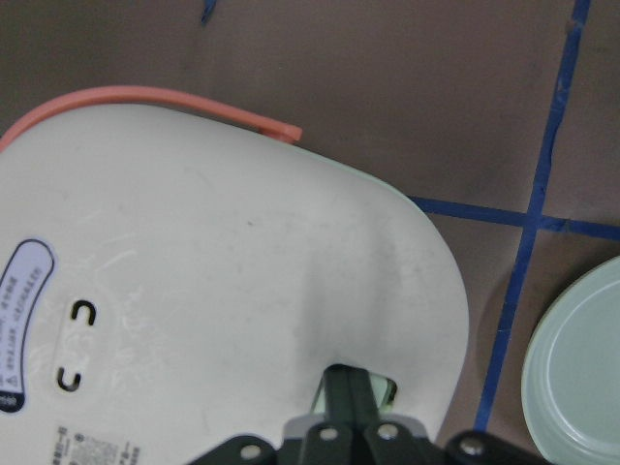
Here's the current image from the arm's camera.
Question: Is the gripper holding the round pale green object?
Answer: No, it's not being held

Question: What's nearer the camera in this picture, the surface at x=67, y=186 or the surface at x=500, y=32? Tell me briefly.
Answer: The surface at x=67, y=186, by the look of it.

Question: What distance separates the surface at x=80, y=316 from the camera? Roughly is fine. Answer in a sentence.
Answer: It's roughly 15 cm from the lens.

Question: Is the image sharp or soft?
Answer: Slightly soft and blurry

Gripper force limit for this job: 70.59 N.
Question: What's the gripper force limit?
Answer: 70.59 N

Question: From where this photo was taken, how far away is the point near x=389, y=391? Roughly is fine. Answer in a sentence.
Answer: I'd estimate 15 cm.

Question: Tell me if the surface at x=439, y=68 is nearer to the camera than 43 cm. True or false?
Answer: true

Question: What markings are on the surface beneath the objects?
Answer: Strips of blue tape cross each other on the brown surface.

